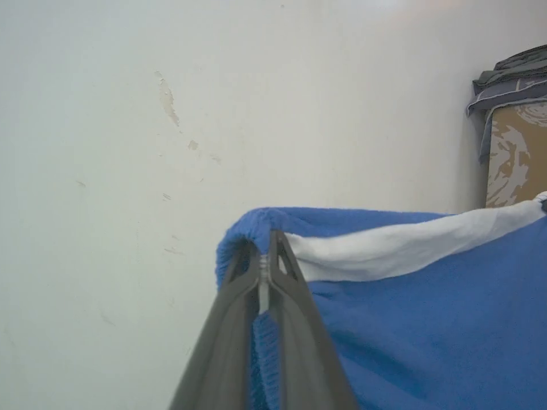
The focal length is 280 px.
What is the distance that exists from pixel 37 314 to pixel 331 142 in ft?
2.02

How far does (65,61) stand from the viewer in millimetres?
400

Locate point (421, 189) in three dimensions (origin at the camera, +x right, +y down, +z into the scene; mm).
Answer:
(417, -44, 787)

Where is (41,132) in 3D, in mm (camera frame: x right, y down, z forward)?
(-338, -105, 394)

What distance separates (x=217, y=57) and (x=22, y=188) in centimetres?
37.7

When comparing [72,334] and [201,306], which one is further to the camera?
[201,306]

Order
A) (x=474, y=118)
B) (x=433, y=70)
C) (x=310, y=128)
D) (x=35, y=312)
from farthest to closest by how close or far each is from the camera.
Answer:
(x=474, y=118), (x=433, y=70), (x=310, y=128), (x=35, y=312)

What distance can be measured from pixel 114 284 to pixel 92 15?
1.398 feet

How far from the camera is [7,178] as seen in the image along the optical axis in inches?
14.96

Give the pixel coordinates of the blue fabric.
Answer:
(423, 319)

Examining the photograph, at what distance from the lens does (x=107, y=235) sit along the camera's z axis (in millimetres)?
446

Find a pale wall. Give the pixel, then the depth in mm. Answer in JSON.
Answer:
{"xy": [81, 171], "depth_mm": 423}

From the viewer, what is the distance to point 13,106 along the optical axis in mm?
373

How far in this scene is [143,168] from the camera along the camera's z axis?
0.46 metres

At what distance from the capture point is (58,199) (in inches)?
16.22

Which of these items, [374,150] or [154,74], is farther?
[374,150]

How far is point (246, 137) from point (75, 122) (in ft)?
0.92

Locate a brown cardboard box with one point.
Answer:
[543, 154]

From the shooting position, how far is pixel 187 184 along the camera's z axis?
1.636 feet

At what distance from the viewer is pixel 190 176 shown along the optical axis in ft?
1.64
